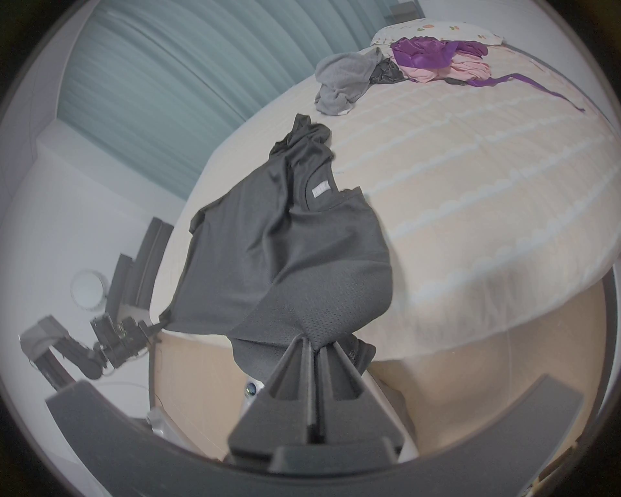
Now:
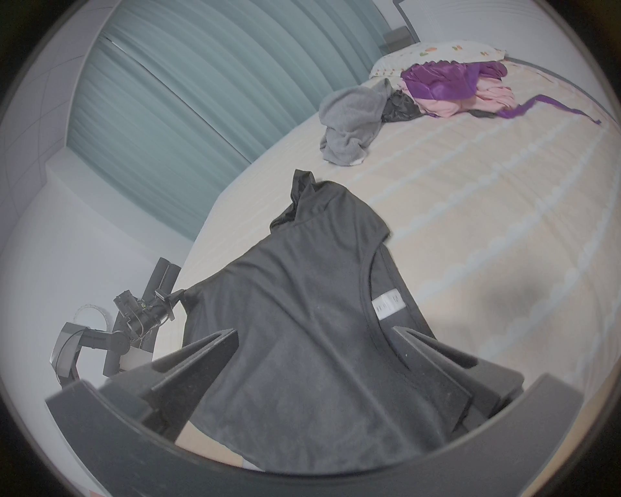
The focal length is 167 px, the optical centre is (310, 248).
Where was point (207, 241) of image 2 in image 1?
[206, 189]
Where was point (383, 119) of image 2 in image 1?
[371, 81]
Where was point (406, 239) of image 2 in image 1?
[370, 158]
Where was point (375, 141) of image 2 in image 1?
[362, 98]
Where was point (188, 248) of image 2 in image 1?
[181, 206]
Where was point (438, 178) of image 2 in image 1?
[401, 122]
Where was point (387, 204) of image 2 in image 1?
[361, 139]
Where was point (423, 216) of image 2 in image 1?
[385, 145]
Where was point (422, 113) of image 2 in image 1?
[405, 78]
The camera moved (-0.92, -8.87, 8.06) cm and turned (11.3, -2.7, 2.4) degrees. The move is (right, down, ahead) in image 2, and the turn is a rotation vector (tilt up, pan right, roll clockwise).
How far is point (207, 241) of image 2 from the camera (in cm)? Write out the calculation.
Match in image 1: (206, 189)
Lens distortion: too large to triangulate
Estimated depth ≈ 74.4 cm
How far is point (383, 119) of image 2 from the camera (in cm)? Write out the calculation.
Match in image 1: (371, 81)
Lens distortion: too large to triangulate
Estimated depth ≈ 33.8 cm
